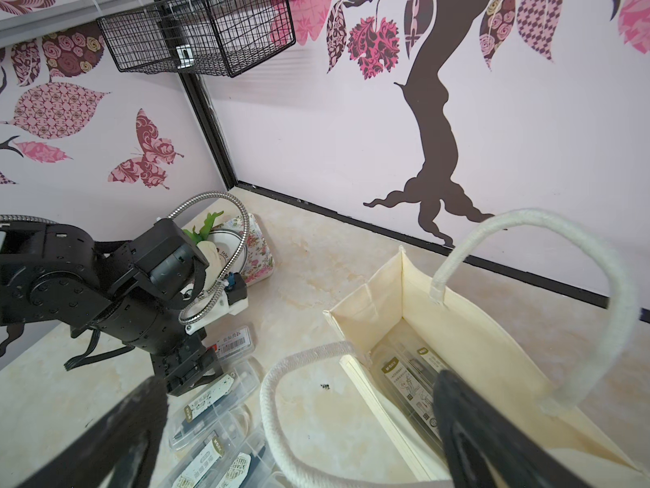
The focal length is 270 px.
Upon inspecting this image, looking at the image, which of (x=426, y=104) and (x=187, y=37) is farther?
(x=187, y=37)

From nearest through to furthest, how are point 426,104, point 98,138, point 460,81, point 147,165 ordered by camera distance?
point 460,81, point 426,104, point 98,138, point 147,165

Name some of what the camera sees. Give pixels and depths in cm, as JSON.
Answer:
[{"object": "case", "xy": [410, 371], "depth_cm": 35.3}, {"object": "cream canvas bag", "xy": [467, 322], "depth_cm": 28.9}, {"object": "floral tray", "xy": [258, 249], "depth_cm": 58.3}]

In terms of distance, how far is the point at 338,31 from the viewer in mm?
427

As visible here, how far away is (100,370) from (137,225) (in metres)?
0.342

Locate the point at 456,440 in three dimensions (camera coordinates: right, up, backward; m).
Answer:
(0.040, -0.056, -0.090)

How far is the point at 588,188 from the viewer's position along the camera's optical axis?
39.1cm

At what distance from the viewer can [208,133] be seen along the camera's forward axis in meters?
0.723

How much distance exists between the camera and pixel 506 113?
0.386 m

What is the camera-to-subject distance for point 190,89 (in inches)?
25.64

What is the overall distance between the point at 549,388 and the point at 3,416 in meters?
0.738

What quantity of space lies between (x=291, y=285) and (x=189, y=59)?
42.6 cm

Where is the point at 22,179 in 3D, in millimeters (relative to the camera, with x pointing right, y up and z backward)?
(-579, 114, -462)

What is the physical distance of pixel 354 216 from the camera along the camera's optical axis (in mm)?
633

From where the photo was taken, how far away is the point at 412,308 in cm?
37.0

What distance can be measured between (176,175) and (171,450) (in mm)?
587

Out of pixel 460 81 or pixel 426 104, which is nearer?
pixel 460 81

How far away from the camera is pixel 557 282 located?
465 mm
